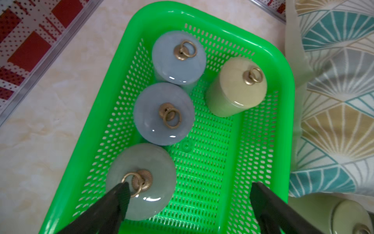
tool tip to the grey-green canister seen at (x=142, y=182): 0.07 m
